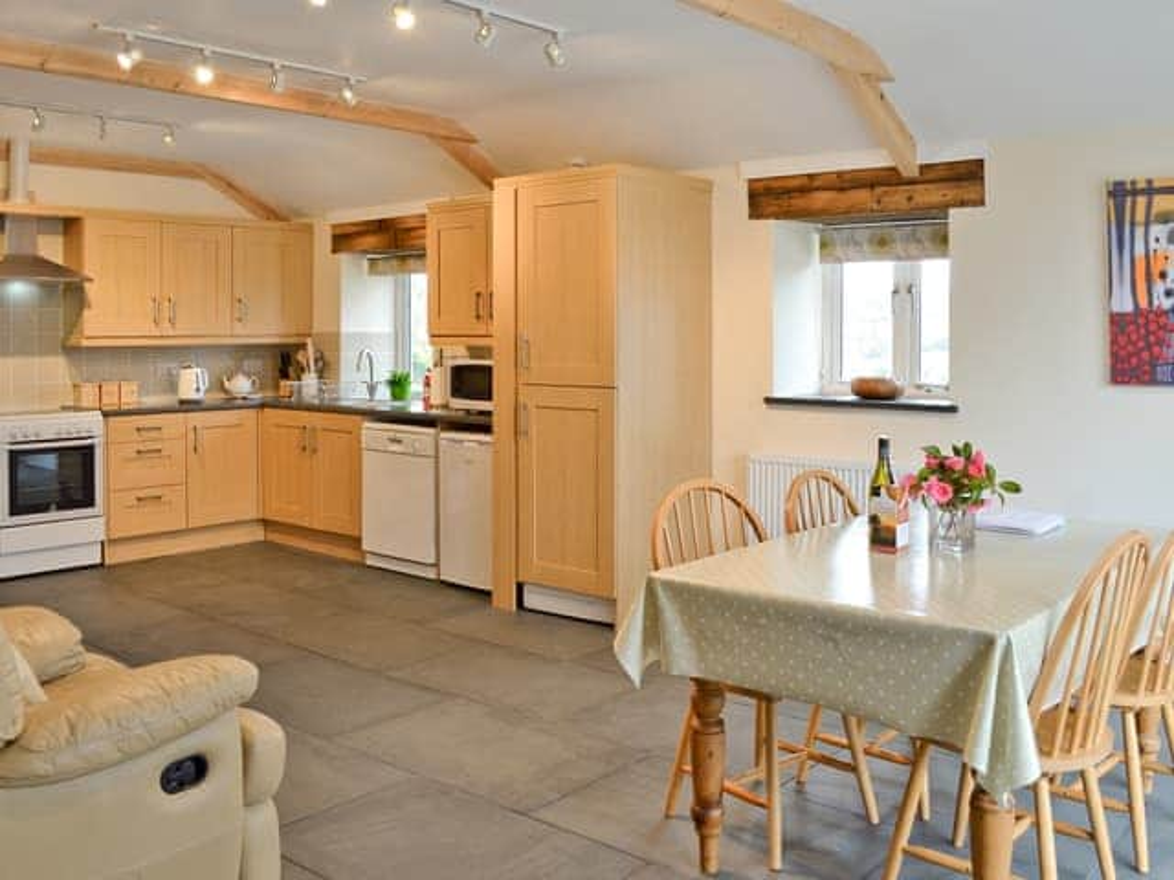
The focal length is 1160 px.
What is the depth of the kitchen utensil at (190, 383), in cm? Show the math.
Endpoints: (192, 364), (192, 402)
Actual size ≈ 24.3 cm
Size in pixels = 402 − 364 = 38 px
Distance from the camera = focal length × actual size / size in pixels = 1160 × 24.3 / 38 = 741.8 cm
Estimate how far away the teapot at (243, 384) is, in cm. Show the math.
Endpoints: (221, 384), (259, 384)
Actual size ≈ 25.5 cm
Size in pixels = 259 − 221 = 38 px
Distance from the camera = focal length × actual size / size in pixels = 1160 × 25.5 / 38 = 778.4 cm
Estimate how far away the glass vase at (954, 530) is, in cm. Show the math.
Endpoints: (954, 508), (954, 554)
Actual size ≈ 12.6 cm
Size in pixels = 554 − 508 = 46 px
Distance from the camera = focal length × actual size / size in pixels = 1160 × 12.6 / 46 = 317.7 cm
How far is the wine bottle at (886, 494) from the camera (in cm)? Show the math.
Endpoints: (888, 437), (888, 552)
Actual size ≈ 31.6 cm
Size in pixels = 552 − 437 = 115 px
Distance from the camera = focal length × actual size / size in pixels = 1160 × 31.6 / 115 = 318.7 cm
